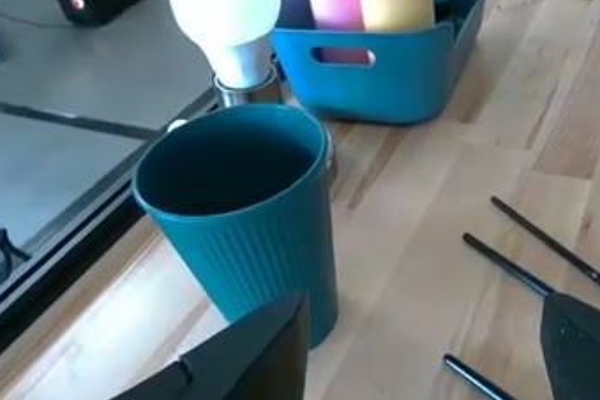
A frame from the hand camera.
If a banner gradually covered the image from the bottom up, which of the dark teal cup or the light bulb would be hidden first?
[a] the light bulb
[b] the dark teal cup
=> b
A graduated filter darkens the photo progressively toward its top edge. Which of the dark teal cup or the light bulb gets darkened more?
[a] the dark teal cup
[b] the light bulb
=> b
